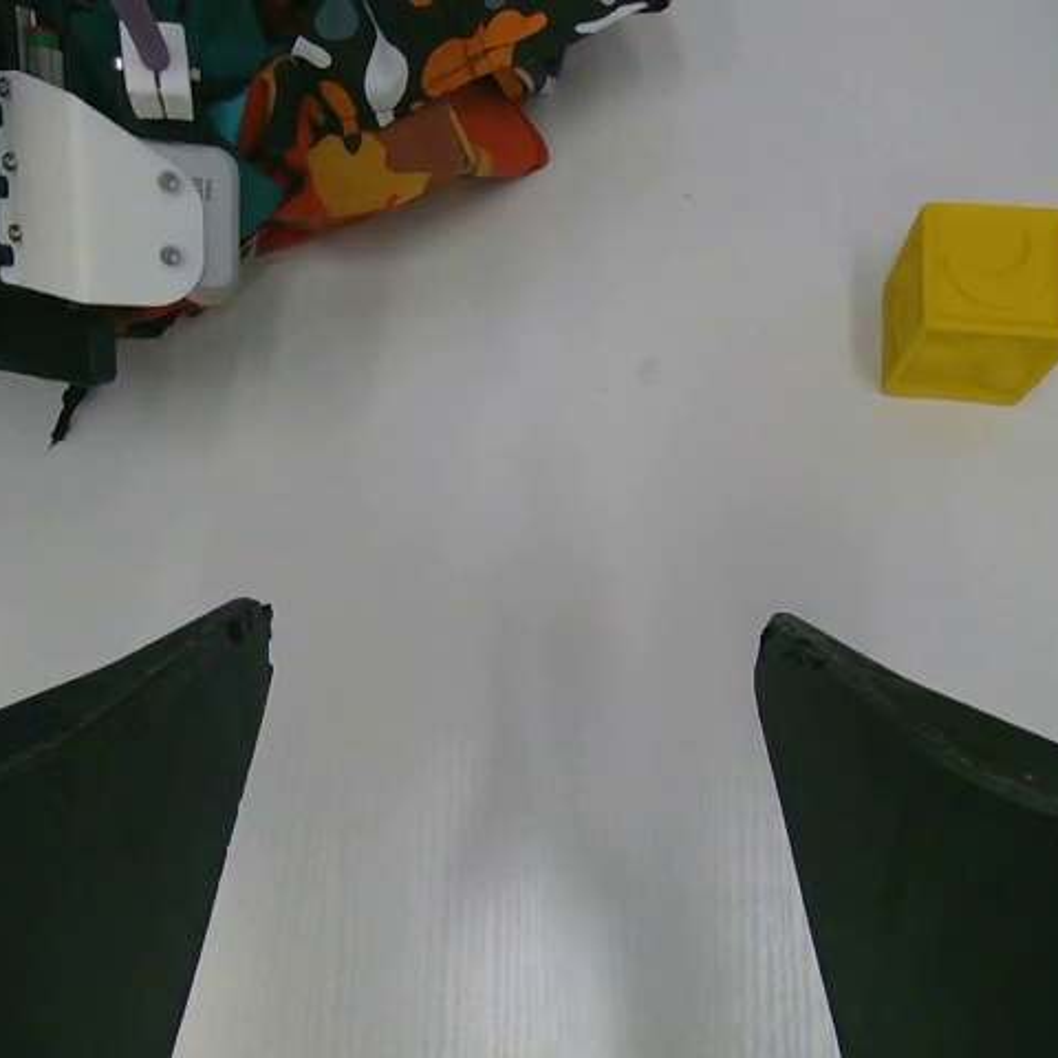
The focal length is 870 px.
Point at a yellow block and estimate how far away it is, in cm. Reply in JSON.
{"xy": [984, 298], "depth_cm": 30.5}
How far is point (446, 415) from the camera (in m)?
0.365
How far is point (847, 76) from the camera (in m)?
0.401
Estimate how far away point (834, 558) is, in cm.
32.8
